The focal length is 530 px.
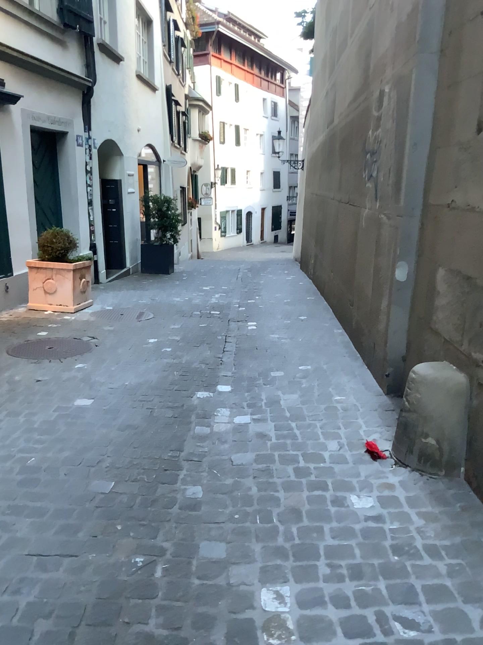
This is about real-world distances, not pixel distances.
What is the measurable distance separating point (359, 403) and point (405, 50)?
2.13 meters

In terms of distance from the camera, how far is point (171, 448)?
2719 mm

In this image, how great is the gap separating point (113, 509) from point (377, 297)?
2.43 metres

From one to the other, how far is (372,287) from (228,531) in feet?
8.06

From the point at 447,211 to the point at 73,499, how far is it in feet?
7.41

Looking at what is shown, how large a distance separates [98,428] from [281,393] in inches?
48.5

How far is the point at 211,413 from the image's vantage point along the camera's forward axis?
10.5 feet

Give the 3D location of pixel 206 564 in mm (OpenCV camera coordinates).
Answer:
(-119, 862, 1851)

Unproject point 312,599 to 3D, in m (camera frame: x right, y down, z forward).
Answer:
(0.23, 0.90, 1.69)

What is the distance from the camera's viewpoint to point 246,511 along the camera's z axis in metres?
2.18

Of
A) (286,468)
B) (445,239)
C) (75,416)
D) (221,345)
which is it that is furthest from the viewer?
(221,345)

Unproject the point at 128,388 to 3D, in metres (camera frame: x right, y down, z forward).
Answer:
(-0.75, 0.48, 3.57)

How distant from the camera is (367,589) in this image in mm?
1726

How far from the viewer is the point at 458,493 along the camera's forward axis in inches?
90.7

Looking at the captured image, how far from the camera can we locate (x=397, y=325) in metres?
3.36

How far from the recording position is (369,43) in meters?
4.30

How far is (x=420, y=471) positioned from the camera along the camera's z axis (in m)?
2.48

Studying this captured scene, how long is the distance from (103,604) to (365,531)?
98 centimetres

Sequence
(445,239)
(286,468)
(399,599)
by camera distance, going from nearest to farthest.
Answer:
(399,599), (286,468), (445,239)

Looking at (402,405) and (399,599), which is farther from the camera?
(402,405)

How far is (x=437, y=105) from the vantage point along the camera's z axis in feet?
9.32

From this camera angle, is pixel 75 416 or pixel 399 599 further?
pixel 75 416
